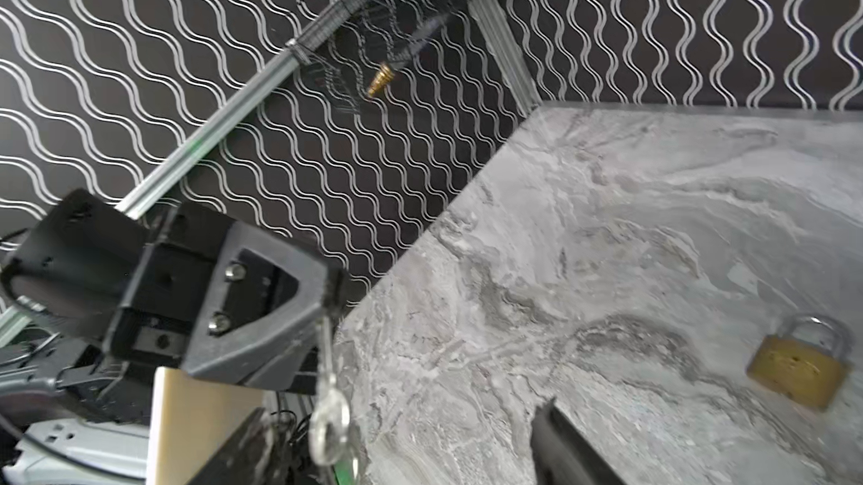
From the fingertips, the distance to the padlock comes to 391 millimeters.
